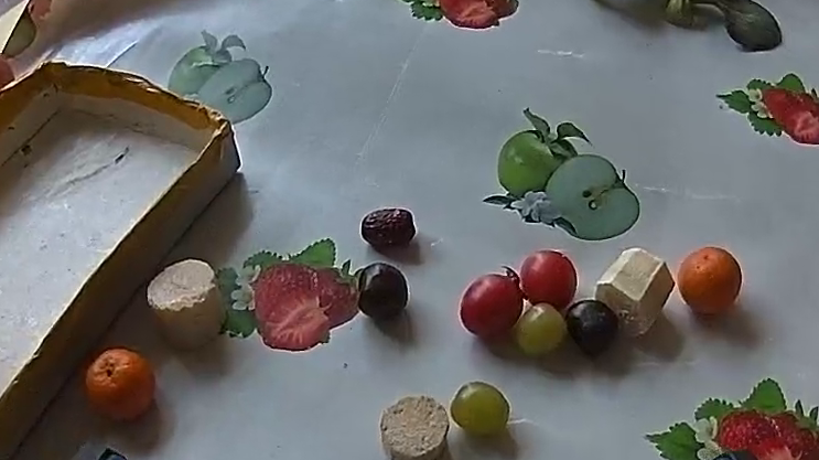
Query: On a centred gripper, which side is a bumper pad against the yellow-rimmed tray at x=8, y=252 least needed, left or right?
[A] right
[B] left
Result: A
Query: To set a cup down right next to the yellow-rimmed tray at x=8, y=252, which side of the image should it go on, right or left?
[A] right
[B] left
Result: B
